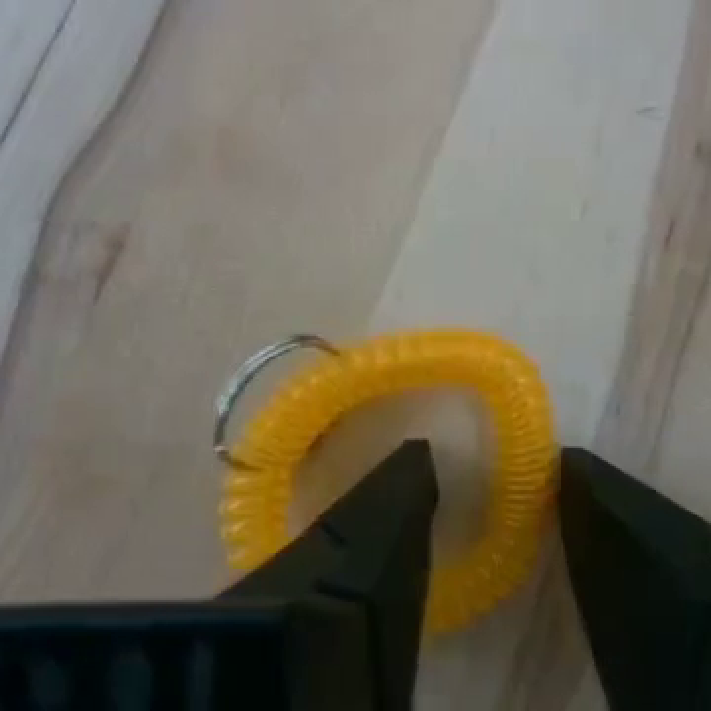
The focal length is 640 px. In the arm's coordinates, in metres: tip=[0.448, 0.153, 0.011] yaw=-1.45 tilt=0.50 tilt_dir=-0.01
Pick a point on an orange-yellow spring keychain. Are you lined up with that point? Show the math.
Orange-yellow spring keychain: pixel (384, 366)
Spot straight below the gripper: (499, 472)
Error right in the picture ≈ -0.019 m
Error up in the picture ≈ 0.015 m
Picture right, in the arm's axes = (cos(yaw), sin(yaw)) = (cos(-1.45), sin(-1.45)) = (0.121, -0.993)
Picture up, in the arm's axes = (-sin(yaw), cos(yaw)) = (0.993, 0.121)
Move = error right × picture right + error up × picture up = -0.019 × (0.121, -0.993) + 0.015 × (0.993, 0.121) = (0.013, 0.021) m
Target = tip + move = (0.448, 0.153) + (0.013, 0.021) = (0.461, 0.174) m
Distance to move = √(0.013² + 0.021²) = 0.025 m
Lined up (within 0.02 m)? 0.025 ≥ 0.02, so no
